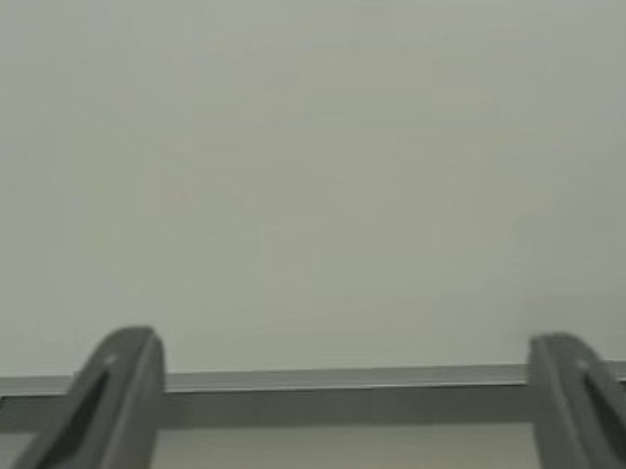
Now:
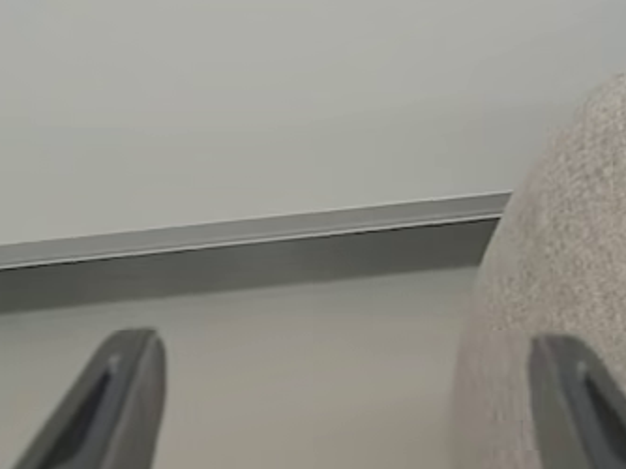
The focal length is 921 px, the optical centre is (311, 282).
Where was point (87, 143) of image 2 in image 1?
[267, 296]
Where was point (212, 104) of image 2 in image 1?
[373, 273]
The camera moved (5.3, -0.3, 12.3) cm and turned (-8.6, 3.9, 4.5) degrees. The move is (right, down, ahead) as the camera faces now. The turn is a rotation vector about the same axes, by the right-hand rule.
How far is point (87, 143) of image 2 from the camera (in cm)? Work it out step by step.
Same point in image 1: (267, 296)
Lens distortion: small
Without the rotation = (267, 296) rotated by (8.6, -3.9, -4.5) degrees = (199, 163)
Parallax in x = 199 - 87 = 112 px
Pixels from centre = 199 - 311 = -112 px
Depth = (focal length × move right - pixels from centre × move ahead) / parallax = (921 × 5.3 - (-112) × 12.3) / 112 = (4881.3 - (-1377.6)) / 112 = 6258.9 / 112 = 55.9 cm
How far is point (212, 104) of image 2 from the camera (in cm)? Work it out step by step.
Same point in image 1: (373, 273)
Lens distortion: small
Without the rotation = (373, 273) rotated by (8.6, -3.9, -4.5) degrees = (304, 131)
Parallax in x = 304 - 212 = 92 px
Pixels from centre = 304 - 311 = -7 px
Depth = (focal length × move right - pixels from centre × move ahead) / parallax = (921 × 5.3 - (-7) × 12.3) / 92 = (4881.3 - (-86.1)) / 92 = 4967.4 / 92 = 54.0 cm
